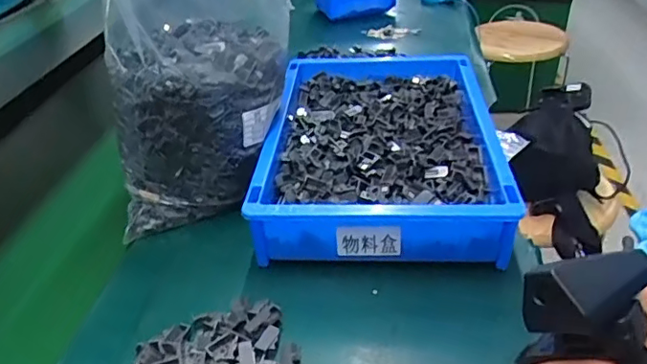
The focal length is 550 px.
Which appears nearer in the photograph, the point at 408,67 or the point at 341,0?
the point at 408,67

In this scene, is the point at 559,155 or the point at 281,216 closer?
the point at 281,216

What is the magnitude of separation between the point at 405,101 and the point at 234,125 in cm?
21.6

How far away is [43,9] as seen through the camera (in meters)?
1.369

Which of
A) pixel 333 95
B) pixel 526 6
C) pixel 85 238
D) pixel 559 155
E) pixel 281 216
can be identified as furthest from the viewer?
pixel 526 6

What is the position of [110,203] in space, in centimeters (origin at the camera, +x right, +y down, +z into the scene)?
(-22.3, 2.3, 57.4)

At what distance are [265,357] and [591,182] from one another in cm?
76.0

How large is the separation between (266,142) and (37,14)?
1.177 m

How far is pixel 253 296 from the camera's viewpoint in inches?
16.76

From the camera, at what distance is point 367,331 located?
400 mm

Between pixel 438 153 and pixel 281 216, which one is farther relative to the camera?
pixel 438 153

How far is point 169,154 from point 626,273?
0.353 meters

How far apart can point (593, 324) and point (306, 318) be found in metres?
0.215

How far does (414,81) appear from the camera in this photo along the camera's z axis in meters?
0.631

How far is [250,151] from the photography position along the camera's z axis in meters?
0.484

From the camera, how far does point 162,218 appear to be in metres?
0.504

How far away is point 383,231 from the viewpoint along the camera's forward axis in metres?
0.424

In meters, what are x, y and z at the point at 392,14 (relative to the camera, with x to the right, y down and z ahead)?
(0.129, -0.310, 1.017)

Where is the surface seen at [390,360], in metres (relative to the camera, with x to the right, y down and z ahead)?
(0.046, 0.123, 0.377)

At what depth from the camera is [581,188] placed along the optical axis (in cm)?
94.0

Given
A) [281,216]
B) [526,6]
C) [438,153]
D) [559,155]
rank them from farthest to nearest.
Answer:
[526,6], [559,155], [438,153], [281,216]

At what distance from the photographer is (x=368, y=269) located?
17.57 inches

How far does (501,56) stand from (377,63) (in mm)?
1155
